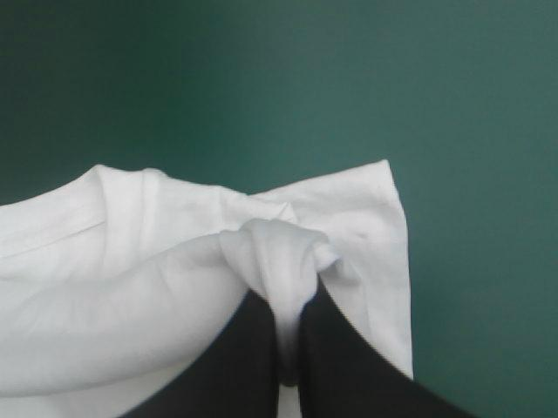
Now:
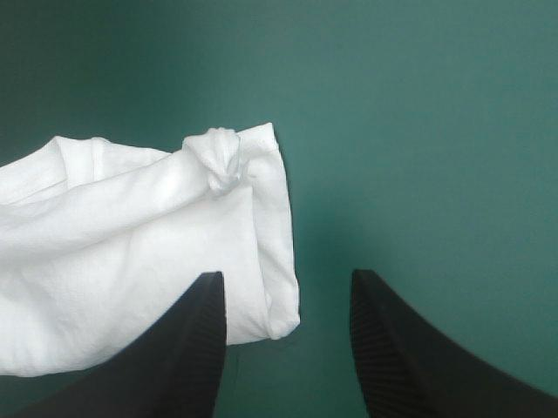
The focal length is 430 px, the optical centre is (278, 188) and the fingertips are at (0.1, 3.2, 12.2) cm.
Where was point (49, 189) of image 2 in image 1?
[81, 233]
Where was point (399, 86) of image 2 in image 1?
out of view
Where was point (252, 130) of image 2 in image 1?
[361, 170]
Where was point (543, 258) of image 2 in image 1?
out of view
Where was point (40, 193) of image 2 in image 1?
[70, 238]
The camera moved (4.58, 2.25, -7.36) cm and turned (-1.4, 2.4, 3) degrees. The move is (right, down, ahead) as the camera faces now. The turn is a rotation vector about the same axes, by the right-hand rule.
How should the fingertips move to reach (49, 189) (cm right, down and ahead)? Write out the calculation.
Same point in image 1: (81, 233)
Lens distortion: small
Without the rotation = (81, 233) rotated by (1.4, -2.4, -3) degrees = (62, 234)
Shift in y = 234 - 189 = 45 px
Pixels from centre = 234 - 188 = 46 px
Depth = (focal length · move down - pixels from centre · move ahead) / shift = (430 · 2.25 - 46 · (-7.36)) / 45 = (967.5 - (-338.56)) / 45 = 1306.06 / 45 = 29.0 cm
Right of the camera ≈ -15.2 cm
Down from the camera ≈ 0.0 cm
From the fingertips = (right, down, depth) - fingertips = (-15.2, 0.0, 29.0) - (0.1, 3.2, 12.2) = (-15.3, -3.2, 16.8) cm
Between the fingers? no
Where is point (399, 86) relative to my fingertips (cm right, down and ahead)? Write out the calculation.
Same point in image 1: out of view, so can't triangulate
Estimated depth ≈ 27.0 cm
Right of the camera = (x - centre x) · depth / focal length = (399 - 278) · 27.0 / 430 = 7.6 cm
Down from the camera = (y - centre y) · depth / focal length = (86 - 188) · 27.0 / 430 = -6.4 cm
From the fingertips = (right, down, depth) - fingertips = (7.6, -6.4, 27.0) - (0.1, 3.2, 12.2) = (7.5, -9.6, 14.8) cm
Between the fingers? no
